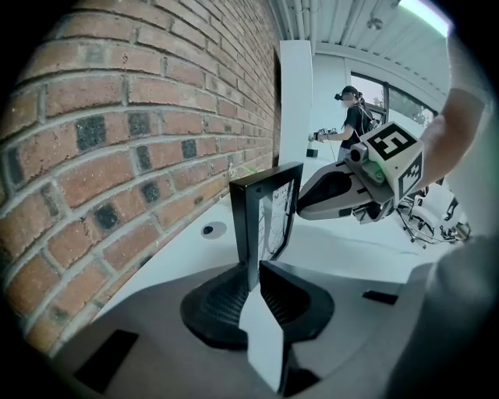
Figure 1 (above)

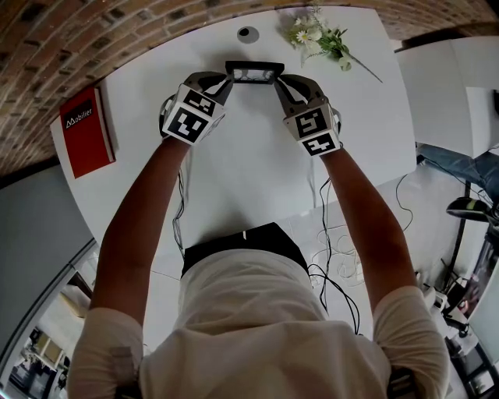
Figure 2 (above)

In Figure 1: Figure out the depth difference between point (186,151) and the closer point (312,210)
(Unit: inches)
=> The gap is 2.8 inches.
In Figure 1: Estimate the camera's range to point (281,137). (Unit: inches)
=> About 37.5 inches.
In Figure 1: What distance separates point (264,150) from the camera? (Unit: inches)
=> Roughly 31.2 inches from the viewpoint.
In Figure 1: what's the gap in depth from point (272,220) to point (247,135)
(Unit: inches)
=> Roughly 14.6 inches.
